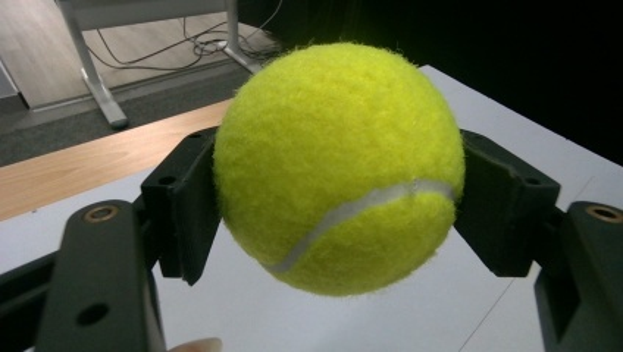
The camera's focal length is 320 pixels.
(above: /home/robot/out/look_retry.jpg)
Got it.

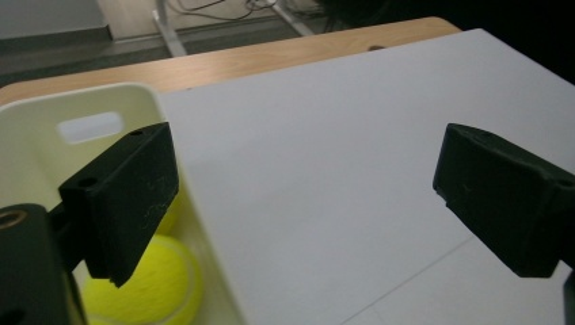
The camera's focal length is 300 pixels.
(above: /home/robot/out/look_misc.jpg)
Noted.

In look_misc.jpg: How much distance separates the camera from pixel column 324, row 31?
Roughly 195.9 cm.
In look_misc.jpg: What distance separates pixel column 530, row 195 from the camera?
Roughly 6.3 cm.
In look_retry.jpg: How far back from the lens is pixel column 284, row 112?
Roughly 7.2 cm.
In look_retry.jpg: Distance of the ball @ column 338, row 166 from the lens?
Roughly 6.9 cm.
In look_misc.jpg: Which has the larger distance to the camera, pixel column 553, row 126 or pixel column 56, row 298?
Pixel column 553, row 126.
